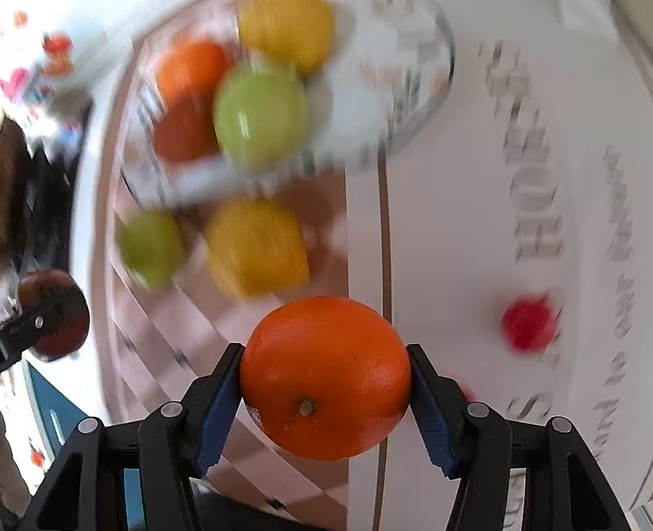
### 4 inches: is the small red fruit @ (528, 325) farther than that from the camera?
Yes.

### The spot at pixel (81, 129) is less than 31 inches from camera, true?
Yes.

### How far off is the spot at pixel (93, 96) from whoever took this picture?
13.3 inches.

